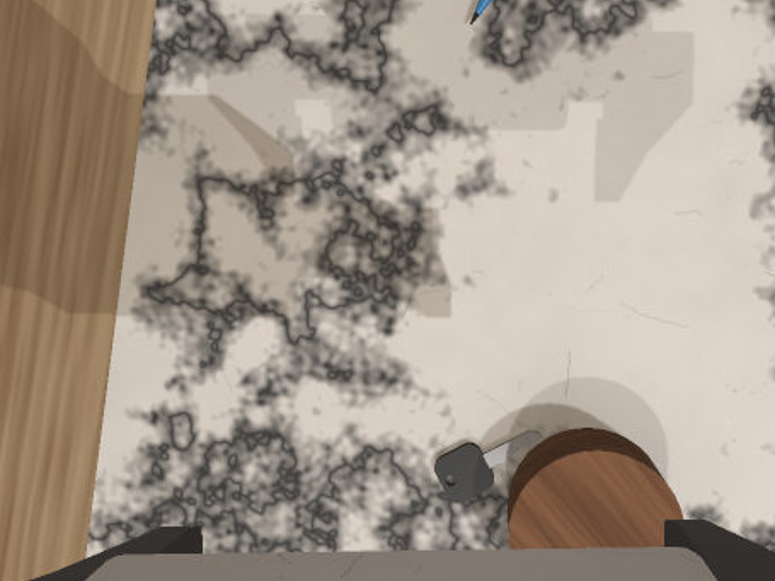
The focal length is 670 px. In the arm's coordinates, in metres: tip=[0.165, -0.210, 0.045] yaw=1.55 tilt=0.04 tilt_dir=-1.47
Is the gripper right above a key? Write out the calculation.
Key: at (477, 465)
Spot straight below the gripper: (462, 411)
Gap right in the picture ≈ 0.005 m
Gap up in the picture ≈ -0.021 m
Picture right, in the arm's axes = (cos(yaw), sin(yaw)) = (cos(1.55), sin(1.55)) = (0.021, 1.000)
Picture up, in the arm's axes = (-sin(yaw), cos(yaw)) = (-1.000, 0.021)
Move = gap right * picture right + gap up * picture up = 0.005 * (0.021, 1.000) + (-0.021) * (-1.000, 0.021) = (0.021, 0.005) m
Goal = tip + move = (0.165, -0.210) + (0.021, 0.005) = (0.186, -0.205) m
Distance to move = sqrt(0.021^2 + 0.005^2) = 0.022 m
Lined up (within 0.02 m)? 0.022 >= 0.02, so no
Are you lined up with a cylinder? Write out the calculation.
Cylinder: at (588, 494)
Spot straight below the gripper: (462, 411)
Gap right in the picture ≈ 0.044 m
Gap up in the picture ≈ -0.022 m
Picture right, in the arm's axes = (cos(yaw), sin(yaw)) = (cos(1.55), sin(1.55)) = (0.021, 1.000)
Picture up, in the arm's axes = (-sin(yaw), cos(yaw)) = (-1.000, 0.021)
Move = gap right * picture right + gap up * picture up = 0.044 * (0.021, 1.000) + (-0.022) * (-1.000, 0.021) = (0.023, 0.044) m
Goal = tip + move = (0.165, -0.210) + (0.023, 0.044) = (0.188, -0.166) m
Distance to move = sqrt(0.023^2 + 0.044^2) = 0.050 m
Lined up (within 0.02 m)? 0.050 >= 0.02, so no
